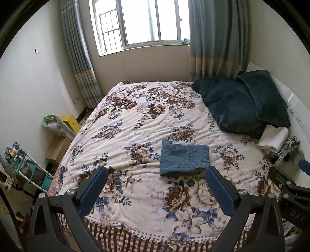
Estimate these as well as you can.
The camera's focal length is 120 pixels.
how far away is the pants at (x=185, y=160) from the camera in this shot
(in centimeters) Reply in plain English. The pants at (x=185, y=160) is at a depth of 66.7cm.
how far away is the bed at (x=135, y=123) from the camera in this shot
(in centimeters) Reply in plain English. The bed at (x=135, y=123) is at a depth of 96.1cm.
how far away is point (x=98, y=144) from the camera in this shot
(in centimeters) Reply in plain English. Point (x=98, y=144) is at a depth of 83.2cm.
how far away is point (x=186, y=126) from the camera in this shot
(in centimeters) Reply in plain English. Point (x=186, y=126) is at a depth of 90.3cm.
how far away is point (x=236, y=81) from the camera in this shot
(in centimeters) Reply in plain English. Point (x=236, y=81) is at a depth of 101.1cm.
